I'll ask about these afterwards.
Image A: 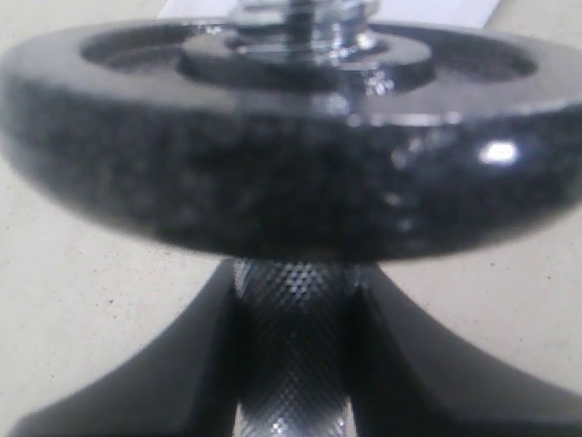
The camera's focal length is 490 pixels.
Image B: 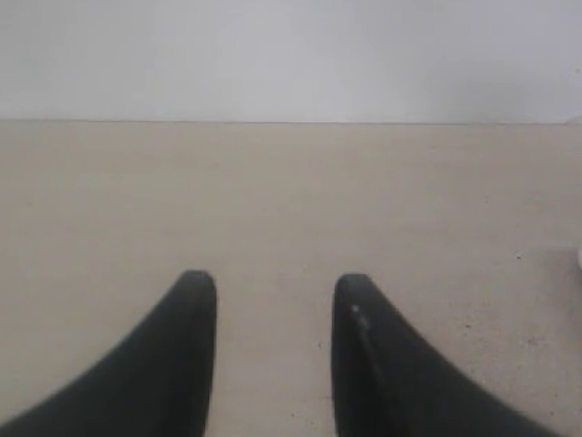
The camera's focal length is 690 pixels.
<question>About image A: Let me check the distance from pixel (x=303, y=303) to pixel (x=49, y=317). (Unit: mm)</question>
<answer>244</answer>
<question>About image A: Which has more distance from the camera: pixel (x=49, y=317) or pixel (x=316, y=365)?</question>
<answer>pixel (x=49, y=317)</answer>
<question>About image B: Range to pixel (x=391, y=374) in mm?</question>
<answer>85</answer>
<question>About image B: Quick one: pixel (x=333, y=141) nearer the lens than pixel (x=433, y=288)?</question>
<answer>No.</answer>
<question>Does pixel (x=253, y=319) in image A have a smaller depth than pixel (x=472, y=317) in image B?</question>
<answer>Yes.</answer>
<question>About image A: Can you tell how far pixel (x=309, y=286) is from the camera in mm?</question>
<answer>92</answer>
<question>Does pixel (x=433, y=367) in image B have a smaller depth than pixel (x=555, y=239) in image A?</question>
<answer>Yes.</answer>
